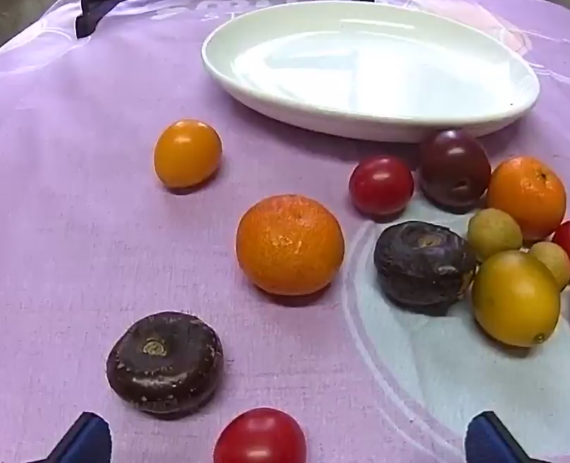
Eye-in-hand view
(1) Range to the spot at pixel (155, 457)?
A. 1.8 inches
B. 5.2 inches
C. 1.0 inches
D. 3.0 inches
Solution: B
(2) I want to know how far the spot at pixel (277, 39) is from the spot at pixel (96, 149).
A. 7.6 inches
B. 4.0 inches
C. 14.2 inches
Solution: A
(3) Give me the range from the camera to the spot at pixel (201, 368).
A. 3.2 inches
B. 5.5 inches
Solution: B
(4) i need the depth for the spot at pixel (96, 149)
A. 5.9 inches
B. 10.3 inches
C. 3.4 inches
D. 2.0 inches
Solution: B
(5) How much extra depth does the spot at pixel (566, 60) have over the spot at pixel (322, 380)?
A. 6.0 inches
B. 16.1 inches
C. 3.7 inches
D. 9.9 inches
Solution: D
